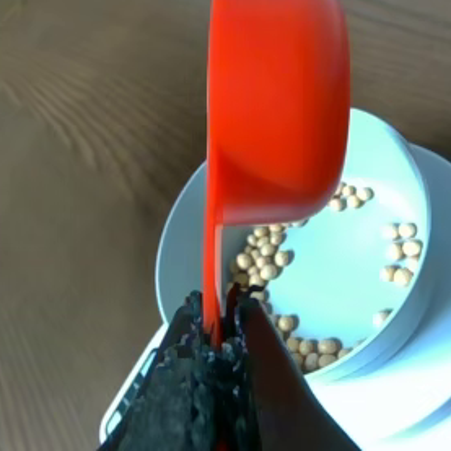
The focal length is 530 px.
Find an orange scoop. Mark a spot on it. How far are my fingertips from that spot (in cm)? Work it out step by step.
Where the fingertips would meet: pixel (203, 349), depth ≈ 9.5 cm
Orange scoop: pixel (280, 61), depth ≈ 9.2 cm
Ahead = object depth - fingertip depth = 9.2 - 9.5 = -0.3 cm
Right of the fingertips ≈ 1.3 cm
Down from the fingertips ≈ -5.1 cm
Straight-line distance = √(ahead² + right² + down²) = √((-0.3)² + 1.3² + (-5.1)²) = 5.3 cm
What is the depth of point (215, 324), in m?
0.09
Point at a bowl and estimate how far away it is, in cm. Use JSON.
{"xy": [328, 288], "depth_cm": 23.0}
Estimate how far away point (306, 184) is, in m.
0.09
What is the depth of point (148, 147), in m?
0.44
